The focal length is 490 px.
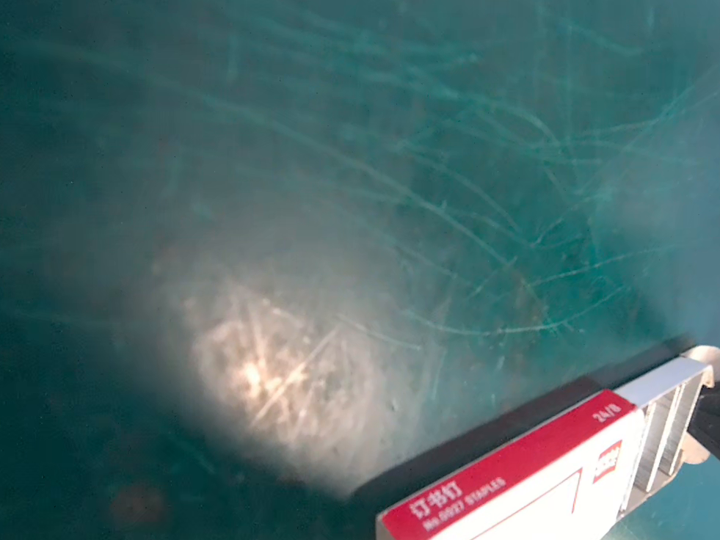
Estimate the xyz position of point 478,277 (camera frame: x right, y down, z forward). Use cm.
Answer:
(2.0, 0.2, 8.3)

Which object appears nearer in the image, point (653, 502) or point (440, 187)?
point (440, 187)

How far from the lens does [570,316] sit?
0.099m

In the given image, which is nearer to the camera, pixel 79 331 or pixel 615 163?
pixel 79 331

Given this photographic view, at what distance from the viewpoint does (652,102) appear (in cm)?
9.2

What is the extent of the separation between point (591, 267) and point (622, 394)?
3.9cm

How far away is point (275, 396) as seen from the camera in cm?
7.0

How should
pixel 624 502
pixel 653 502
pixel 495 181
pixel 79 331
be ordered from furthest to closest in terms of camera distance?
pixel 653 502, pixel 624 502, pixel 495 181, pixel 79 331

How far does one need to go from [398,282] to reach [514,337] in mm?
32

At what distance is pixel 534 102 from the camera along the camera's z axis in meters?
0.077

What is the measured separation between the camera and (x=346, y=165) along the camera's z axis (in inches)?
2.57

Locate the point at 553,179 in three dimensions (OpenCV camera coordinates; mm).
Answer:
(34, -14, 85)

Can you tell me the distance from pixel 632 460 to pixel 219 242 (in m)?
0.113

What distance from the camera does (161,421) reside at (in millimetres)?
63

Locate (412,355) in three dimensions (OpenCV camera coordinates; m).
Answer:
(0.009, 0.014, 0.080)

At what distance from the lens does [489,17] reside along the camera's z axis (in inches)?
2.73

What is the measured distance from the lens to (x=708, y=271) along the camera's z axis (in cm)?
12.6

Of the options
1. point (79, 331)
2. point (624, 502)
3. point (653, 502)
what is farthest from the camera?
point (653, 502)

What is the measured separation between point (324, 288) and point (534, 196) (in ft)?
0.132

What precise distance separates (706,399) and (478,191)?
113 mm

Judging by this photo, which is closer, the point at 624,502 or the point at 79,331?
the point at 79,331

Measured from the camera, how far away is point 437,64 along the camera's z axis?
68 mm
